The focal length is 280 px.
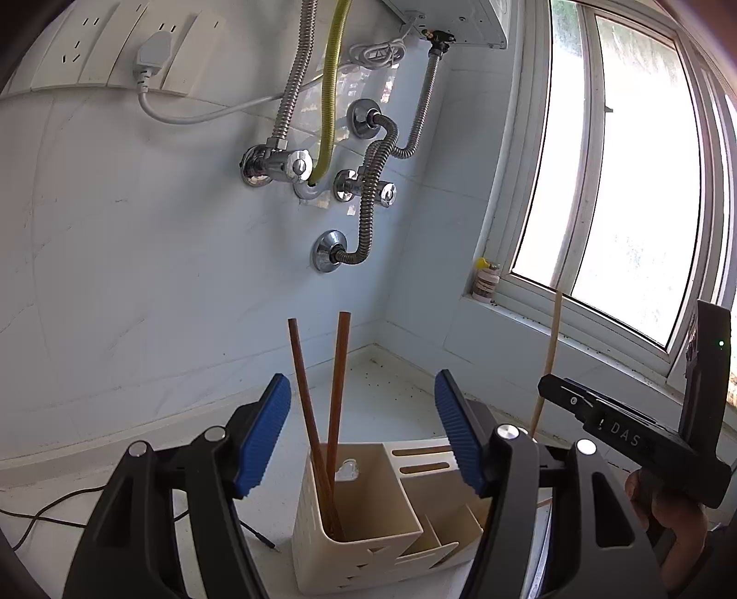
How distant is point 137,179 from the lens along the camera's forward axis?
168mm

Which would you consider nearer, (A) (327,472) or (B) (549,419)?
(A) (327,472)

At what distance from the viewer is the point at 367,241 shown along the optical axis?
340mm

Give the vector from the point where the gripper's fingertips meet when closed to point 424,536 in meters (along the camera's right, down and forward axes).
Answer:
(0.052, 0.161, 0.052)

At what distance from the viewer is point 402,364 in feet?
2.006

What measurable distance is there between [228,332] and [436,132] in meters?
0.535

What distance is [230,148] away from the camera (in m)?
0.228

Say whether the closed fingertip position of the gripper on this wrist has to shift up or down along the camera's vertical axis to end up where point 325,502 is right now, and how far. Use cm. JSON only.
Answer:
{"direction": "down", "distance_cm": 10.4}

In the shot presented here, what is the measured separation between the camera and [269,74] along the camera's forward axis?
209 mm

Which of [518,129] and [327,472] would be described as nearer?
[327,472]

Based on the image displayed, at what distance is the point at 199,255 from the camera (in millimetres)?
256

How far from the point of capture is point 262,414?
0.089 m

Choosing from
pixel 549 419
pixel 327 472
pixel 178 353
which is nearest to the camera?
pixel 327 472

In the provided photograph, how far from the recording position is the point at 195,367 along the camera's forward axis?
0.300 meters

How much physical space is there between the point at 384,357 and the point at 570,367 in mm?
401

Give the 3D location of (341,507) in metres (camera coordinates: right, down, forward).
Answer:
(-0.021, 0.178, 0.209)

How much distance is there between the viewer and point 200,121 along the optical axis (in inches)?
7.28

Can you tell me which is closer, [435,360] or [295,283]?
[295,283]

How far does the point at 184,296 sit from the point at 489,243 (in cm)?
54.0

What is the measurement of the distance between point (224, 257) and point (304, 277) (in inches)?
5.31

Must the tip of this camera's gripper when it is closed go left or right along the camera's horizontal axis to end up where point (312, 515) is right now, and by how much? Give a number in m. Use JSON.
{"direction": "left", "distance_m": 0.030}

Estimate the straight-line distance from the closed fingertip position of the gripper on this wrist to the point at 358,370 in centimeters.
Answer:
47.5

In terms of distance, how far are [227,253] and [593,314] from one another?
2.052 feet

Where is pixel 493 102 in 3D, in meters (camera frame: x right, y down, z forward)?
(0.256, -0.413, 0.410)

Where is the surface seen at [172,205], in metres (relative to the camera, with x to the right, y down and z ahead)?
(-0.181, -0.098, 0.209)

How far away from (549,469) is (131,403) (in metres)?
0.374

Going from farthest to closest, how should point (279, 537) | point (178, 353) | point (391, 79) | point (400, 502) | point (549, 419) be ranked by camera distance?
1. point (549, 419)
2. point (391, 79)
3. point (178, 353)
4. point (279, 537)
5. point (400, 502)
